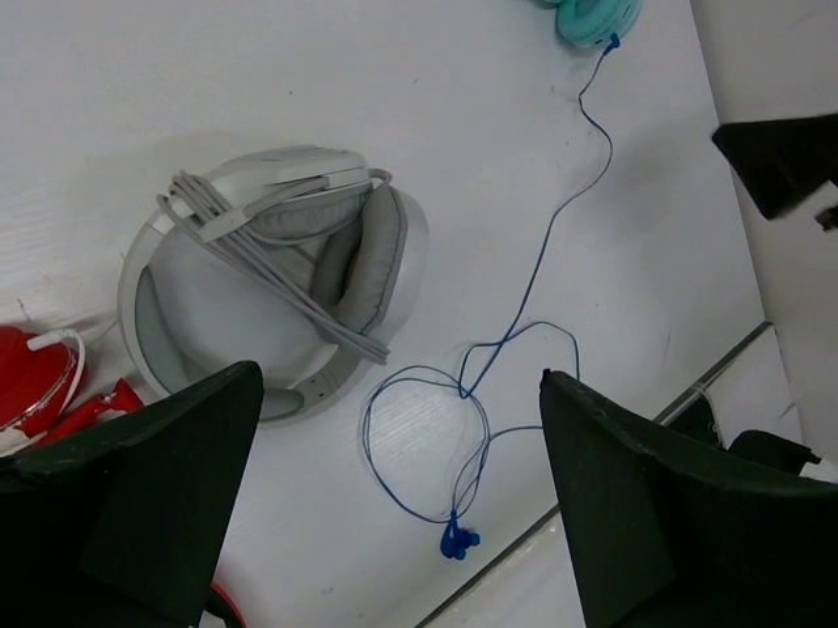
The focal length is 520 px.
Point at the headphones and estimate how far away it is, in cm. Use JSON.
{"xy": [307, 262], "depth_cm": 40.0}
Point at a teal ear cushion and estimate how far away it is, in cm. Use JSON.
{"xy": [585, 22], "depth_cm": 49.3}
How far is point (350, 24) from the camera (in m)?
0.42
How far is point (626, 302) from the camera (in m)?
0.59
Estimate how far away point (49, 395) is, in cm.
26.7
